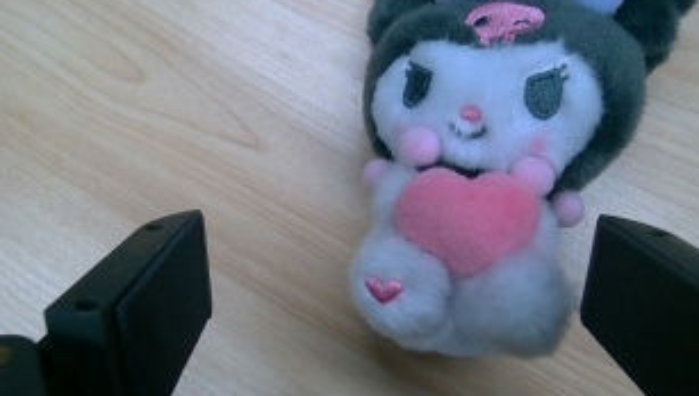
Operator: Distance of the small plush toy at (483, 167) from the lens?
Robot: Estimated at 0.118m.
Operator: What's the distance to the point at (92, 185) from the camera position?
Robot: That's 0.163m.
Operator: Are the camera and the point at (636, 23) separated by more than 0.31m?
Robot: no
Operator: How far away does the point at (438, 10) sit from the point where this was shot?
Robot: About 0.132m from the camera.
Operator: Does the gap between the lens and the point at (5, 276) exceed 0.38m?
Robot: no
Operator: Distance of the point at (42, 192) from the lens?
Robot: That's 0.162m.
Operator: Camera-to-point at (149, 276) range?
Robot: I'd estimate 0.074m.
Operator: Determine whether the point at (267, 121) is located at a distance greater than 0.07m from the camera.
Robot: yes
